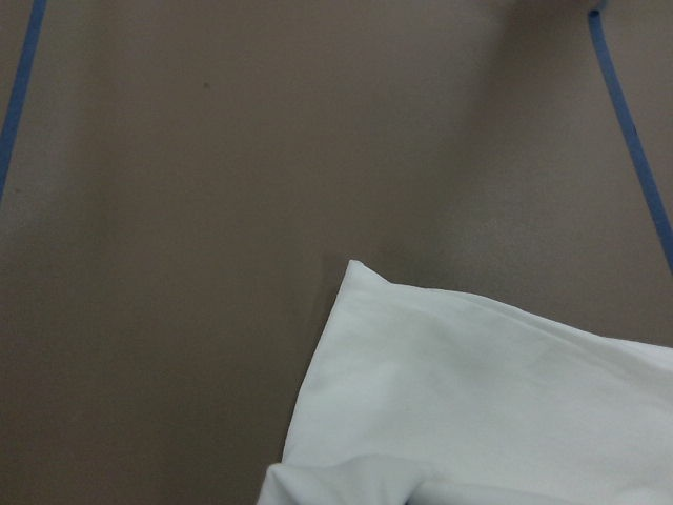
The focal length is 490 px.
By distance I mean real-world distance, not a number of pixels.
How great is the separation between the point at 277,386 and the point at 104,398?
8.5 centimetres

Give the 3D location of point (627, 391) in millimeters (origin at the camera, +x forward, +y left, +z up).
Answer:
(248, -148, -69)

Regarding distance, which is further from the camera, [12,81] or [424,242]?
[12,81]

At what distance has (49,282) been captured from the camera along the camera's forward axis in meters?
0.26

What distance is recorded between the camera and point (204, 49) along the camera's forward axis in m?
0.33

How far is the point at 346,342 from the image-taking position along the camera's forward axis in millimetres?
255

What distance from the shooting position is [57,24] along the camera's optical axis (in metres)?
0.33

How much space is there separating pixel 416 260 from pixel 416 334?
0.04m

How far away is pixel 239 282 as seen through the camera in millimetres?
267

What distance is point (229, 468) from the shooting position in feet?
0.76

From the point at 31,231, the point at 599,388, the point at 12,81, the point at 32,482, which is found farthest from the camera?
the point at 12,81

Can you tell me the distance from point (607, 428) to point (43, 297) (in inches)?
11.68

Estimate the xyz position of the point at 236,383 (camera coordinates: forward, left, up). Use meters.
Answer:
(0.246, 0.051, -0.064)

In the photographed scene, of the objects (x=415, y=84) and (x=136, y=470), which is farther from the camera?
(x=415, y=84)

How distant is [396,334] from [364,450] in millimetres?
60

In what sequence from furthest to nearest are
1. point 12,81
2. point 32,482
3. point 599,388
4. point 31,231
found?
point 12,81 > point 31,231 > point 599,388 > point 32,482

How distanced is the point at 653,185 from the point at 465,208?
121mm

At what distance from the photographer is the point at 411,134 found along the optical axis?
31.0cm

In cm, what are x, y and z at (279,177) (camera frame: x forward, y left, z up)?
(29.4, 3.5, 4.7)

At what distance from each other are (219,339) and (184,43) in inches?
8.13

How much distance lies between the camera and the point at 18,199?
282mm

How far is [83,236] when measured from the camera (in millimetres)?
274

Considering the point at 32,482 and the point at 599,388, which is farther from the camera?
the point at 599,388
